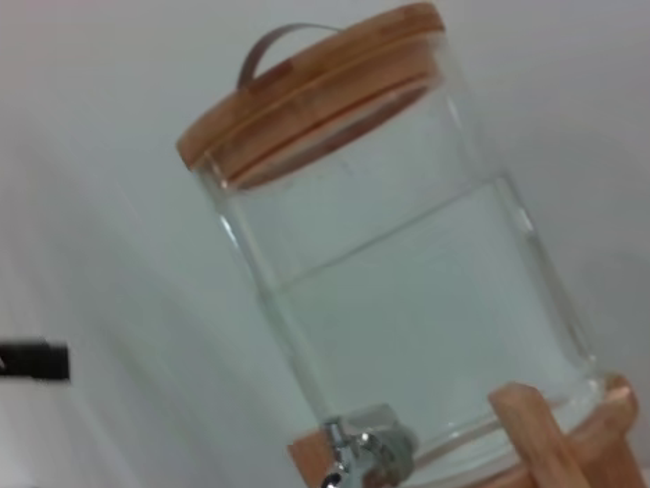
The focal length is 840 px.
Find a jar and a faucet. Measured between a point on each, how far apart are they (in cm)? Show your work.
Jar: at (374, 218), depth ≈ 40.4 cm
Faucet: at (371, 444), depth ≈ 41.9 cm
Offset across the image ≈ 11.0 cm
Depth offset = 41.9 - 40.4 = 1.5 cm
Total distance = sqrt(offset across the image^2 + depth offset^2) = sqrt(11.0^2 + 1.5^2) = 11.1 cm
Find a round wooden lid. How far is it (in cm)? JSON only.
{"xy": [288, 117], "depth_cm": 39.4}
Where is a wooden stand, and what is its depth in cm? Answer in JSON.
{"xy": [581, 480], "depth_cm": 37.6}
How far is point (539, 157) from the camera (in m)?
0.559
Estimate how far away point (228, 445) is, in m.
1.028
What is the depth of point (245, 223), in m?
0.425
